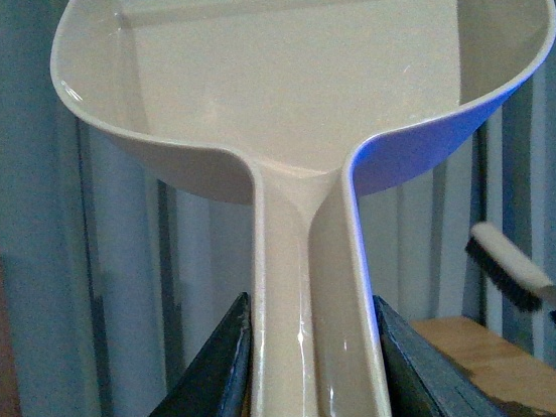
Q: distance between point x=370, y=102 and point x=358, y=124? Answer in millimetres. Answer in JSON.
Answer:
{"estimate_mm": 15}
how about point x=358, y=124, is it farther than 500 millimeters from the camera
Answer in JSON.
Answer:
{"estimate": false}
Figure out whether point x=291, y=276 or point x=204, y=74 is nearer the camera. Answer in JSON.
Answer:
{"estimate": "point x=291, y=276"}
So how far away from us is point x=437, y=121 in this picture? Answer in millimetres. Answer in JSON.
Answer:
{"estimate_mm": 112}
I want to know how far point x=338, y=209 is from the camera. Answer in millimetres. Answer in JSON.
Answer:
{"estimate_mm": 99}
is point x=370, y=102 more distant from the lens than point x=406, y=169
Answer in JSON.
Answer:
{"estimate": true}
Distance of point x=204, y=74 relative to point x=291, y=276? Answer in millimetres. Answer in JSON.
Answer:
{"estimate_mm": 159}
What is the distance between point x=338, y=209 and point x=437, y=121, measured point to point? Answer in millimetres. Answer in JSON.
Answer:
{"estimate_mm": 40}
